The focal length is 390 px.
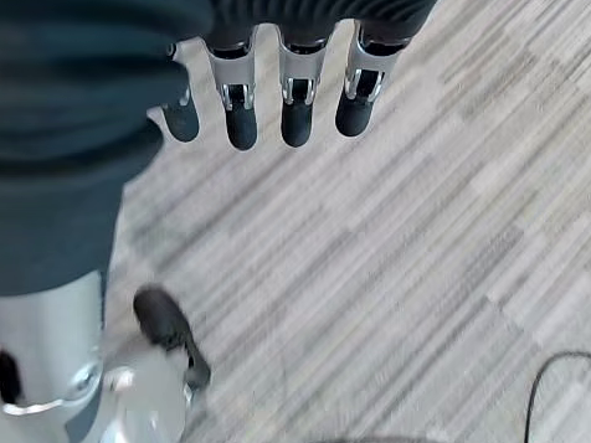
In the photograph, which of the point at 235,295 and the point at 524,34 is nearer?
the point at 235,295

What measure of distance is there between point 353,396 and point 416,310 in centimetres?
16.6

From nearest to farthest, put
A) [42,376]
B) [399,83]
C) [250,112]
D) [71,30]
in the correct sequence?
[71,30], [42,376], [250,112], [399,83]

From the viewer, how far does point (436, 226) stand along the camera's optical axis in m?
0.670

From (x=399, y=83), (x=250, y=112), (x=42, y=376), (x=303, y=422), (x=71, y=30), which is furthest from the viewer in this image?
(x=399, y=83)

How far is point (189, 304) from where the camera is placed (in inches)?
23.65

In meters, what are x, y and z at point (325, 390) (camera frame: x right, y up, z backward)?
(0.045, -0.256, -0.594)

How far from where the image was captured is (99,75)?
44mm

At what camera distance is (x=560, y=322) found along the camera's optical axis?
2.154 feet

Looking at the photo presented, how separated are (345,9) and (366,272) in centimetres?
58.0

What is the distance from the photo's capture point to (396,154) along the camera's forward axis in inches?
27.43

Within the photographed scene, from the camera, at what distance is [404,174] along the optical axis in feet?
2.259

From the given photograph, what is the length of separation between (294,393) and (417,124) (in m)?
0.499

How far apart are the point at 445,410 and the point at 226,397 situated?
331mm

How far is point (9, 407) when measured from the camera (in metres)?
0.063

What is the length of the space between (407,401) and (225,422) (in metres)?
0.277

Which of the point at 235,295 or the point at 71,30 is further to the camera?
the point at 235,295

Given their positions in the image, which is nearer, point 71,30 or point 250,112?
point 71,30

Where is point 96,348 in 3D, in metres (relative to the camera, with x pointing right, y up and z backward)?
(-0.036, -0.023, -0.068)

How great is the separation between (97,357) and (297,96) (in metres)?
0.140

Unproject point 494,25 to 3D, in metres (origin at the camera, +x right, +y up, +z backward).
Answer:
(0.376, 0.372, -0.784)

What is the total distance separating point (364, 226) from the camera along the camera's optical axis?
25.98 inches

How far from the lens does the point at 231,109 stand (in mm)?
185
